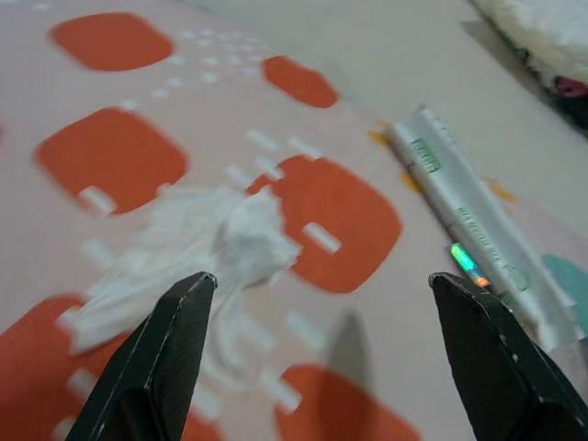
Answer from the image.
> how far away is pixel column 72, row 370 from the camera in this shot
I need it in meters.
0.12 m.
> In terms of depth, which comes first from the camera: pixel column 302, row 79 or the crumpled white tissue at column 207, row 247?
The crumpled white tissue at column 207, row 247.
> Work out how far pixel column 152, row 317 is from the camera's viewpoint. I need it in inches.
3 in.
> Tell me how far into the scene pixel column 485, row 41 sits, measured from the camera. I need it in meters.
0.62 m.
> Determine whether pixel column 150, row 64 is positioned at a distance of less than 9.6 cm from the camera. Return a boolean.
False
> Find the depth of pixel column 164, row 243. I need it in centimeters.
15 cm.
